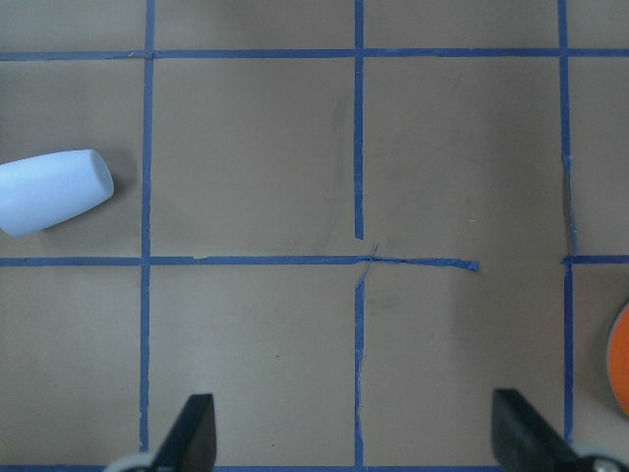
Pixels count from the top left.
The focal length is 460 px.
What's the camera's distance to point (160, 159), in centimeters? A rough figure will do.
52
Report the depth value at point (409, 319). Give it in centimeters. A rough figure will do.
52
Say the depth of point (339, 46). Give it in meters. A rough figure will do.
0.52
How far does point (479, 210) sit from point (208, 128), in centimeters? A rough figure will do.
32
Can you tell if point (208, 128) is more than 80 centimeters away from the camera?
No.
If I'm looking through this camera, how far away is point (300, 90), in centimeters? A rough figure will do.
52
